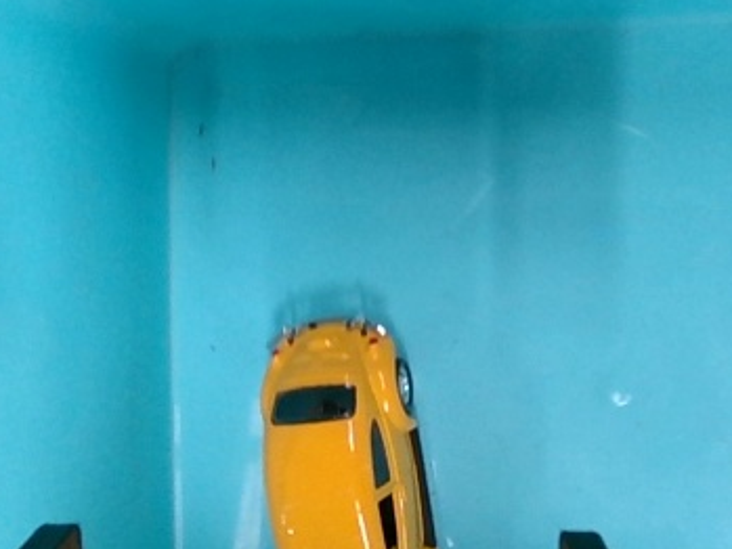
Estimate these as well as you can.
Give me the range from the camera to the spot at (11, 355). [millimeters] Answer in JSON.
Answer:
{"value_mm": 215}
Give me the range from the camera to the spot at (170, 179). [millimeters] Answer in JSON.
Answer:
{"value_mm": 276}
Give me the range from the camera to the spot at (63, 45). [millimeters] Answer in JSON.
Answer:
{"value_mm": 226}
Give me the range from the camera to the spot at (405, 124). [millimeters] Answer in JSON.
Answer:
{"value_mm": 251}
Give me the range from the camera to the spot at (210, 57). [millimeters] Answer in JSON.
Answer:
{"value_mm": 268}
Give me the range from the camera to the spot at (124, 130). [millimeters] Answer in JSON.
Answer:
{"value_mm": 253}
